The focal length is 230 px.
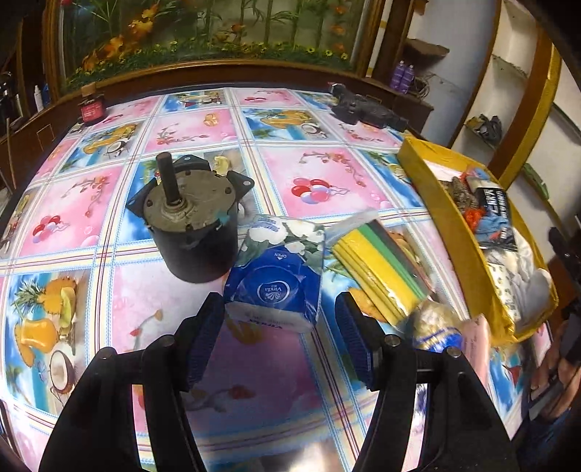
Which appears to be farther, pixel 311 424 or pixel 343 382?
pixel 343 382

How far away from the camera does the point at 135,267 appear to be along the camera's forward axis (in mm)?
139

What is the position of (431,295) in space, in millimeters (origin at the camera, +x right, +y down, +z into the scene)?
(130, 54, 172)

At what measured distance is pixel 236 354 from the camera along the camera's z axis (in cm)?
12.0

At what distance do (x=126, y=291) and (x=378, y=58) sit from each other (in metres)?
1.767

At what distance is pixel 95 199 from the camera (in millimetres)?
169

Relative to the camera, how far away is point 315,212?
207 millimetres

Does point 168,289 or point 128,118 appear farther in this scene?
point 128,118

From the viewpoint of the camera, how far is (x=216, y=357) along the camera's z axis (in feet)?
0.382

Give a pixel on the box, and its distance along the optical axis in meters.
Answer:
[448, 225], 0.213 meters

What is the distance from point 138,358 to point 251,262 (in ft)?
0.277

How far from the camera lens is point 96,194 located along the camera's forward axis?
0.567 ft

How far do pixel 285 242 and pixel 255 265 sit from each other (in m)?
0.025

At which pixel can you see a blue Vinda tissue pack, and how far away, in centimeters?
(278,276), 12.8 centimeters

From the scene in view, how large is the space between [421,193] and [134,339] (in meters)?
0.342

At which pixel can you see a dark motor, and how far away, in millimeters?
[194, 221], 107 millimeters

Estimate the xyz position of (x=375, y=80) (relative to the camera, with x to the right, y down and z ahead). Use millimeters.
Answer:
(593, -1049, 1184)

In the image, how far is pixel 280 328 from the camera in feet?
0.444

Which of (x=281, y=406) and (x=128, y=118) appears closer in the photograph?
(x=281, y=406)

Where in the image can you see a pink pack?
[477,345]

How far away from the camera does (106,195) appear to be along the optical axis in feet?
0.576
